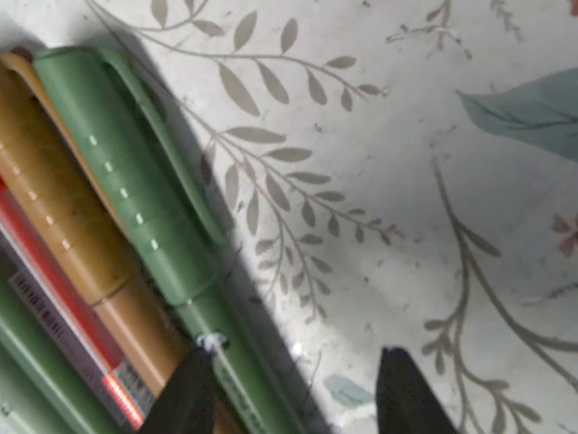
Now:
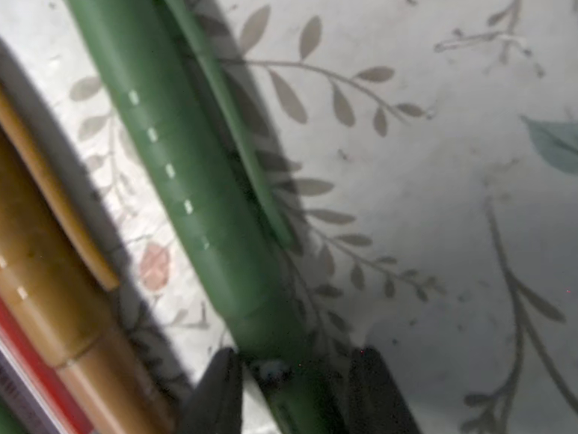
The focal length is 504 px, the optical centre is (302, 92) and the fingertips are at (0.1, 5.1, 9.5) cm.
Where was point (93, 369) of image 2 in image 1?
[124, 305]
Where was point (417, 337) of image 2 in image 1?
[384, 274]
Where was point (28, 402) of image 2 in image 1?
[70, 340]
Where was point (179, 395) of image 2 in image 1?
[192, 332]
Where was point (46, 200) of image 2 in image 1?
[83, 170]
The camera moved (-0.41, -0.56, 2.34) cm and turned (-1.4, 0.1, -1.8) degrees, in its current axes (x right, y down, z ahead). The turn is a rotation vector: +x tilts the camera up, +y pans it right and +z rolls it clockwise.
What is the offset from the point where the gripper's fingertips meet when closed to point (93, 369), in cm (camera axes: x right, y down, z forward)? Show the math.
Match in image 1: (124, 305)
Lens distortion: small
With the camera's turn undone = (124, 305) rotated by (1.4, -0.1, 1.8) degrees = (118, 285)
Parallax in y = 285 - 369 = -84 px
Pixels from centre = 285 - 92 = 193 px
Depth = (focal length * move down - pixels from centre * move ahead) / parallax = (504 * (-0.56) - 193 * 2.34) / (-84) = (-282.24 - 451.62) / (-84) = -733.86 / (-84) = 8.7 cm
Right of the camera ≈ -3.6 cm
Down from the camera ≈ 4.5 cm
From the fingertips = (right, down, depth) - fingertips = (-3.6, 4.5, 8.7) - (0.1, 5.1, 9.5) = (-3.7, -0.6, -0.8) cm
Would the fingertips close on that exact spot? maybe
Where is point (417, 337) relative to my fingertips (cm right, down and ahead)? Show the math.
Match in image 1: (384, 274)
Lens distortion: small
With the camera's turn undone = (384, 274) rotated by (1.4, -0.1, 1.8) degrees = (377, 263)
Parallax in y = 263 - 337 = -74 px
Pixels from centre = 263 - 92 = 171 px
Depth = (focal length * move down - pixels from centre * move ahead) / parallax = (504 * (-0.56) - 171 * 2.34) / (-74) = (-282.24 - 400.14) / (-74) = -682.38 / (-74) = 9.2 cm
Right of the camera ≈ 2.1 cm
Down from the camera ≈ 4.2 cm
From the fingertips = (right, down, depth) - fingertips = (2.1, 4.2, 9.2) - (0.1, 5.1, 9.5) = (2.0, -0.9, -0.3) cm
Would the fingertips close on that exact spot? maybe
